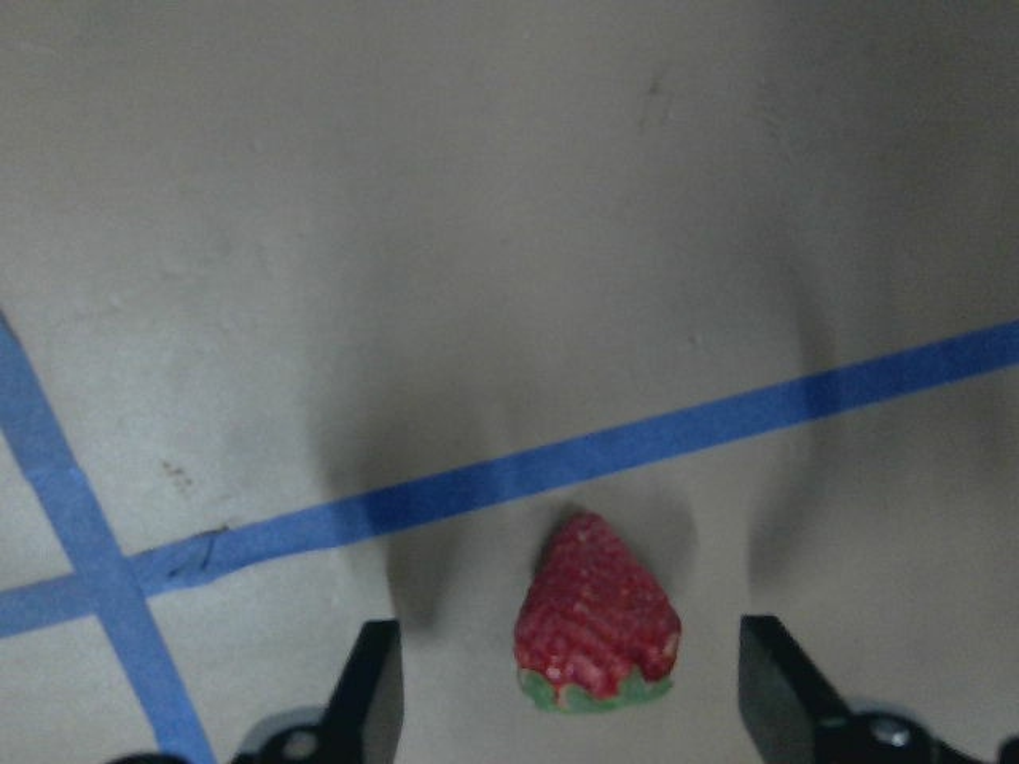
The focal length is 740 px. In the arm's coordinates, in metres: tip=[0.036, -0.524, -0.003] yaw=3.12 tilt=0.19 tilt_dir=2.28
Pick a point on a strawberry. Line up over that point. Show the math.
Strawberry: at (599, 627)
Where the gripper would land: (568, 650)
Offset right in the image ≈ 0.002 m
Offset up in the image ≈ 0.019 m
Image right, in the arm's axes = (cos(yaw), sin(yaw)) = (cos(3.12), sin(3.12)) = (-1.000, 0.022)
Image up, in the arm's axes = (-sin(yaw), cos(yaw)) = (-0.022, -1.000)
Move = offset right × image right + offset up × image up = 0.002 × (-1.000, 0.022) + 0.019 × (-0.022, -1.000) = (-0.002, -0.019) m
New position = tip + move = (0.036, -0.524) + (-0.002, -0.019) = (0.034, -0.543) m
Length of the move = √((-0.002)² + (-0.019)²) = 0.019 m
Already lined up (within 0.02 m)? 0.019 < 0.02, so yes
